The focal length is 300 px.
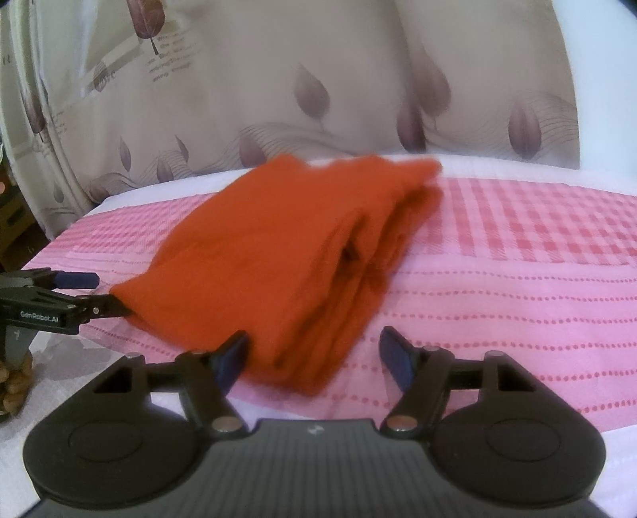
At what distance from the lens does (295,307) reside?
126 millimetres

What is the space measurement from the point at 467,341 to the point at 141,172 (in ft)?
2.25

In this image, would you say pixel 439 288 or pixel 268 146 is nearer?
pixel 439 288

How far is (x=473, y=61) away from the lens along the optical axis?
0.23m

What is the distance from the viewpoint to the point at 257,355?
11.7cm

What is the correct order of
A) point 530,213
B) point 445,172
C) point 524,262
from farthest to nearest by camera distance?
point 445,172 → point 530,213 → point 524,262

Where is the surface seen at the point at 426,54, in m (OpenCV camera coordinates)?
(0.117, -0.246, 0.244)

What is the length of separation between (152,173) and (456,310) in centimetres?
63.6

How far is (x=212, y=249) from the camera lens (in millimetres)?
186

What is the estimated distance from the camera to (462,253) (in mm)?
193

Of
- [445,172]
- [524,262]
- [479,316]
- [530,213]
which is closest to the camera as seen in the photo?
[479,316]

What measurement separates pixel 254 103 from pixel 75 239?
1.434 ft

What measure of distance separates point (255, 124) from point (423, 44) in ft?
0.92

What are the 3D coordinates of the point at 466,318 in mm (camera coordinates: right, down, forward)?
(81, 23, 151)

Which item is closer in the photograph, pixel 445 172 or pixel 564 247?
pixel 564 247

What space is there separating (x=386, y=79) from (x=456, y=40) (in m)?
0.11

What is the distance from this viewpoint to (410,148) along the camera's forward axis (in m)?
0.36

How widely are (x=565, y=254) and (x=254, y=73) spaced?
450mm

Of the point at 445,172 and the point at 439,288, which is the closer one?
the point at 439,288

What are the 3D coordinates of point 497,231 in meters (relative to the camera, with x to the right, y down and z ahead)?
(0.141, -0.037, 0.206)

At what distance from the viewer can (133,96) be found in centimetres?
43.0

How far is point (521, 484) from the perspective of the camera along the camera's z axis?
0.111ft

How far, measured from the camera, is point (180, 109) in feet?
1.40
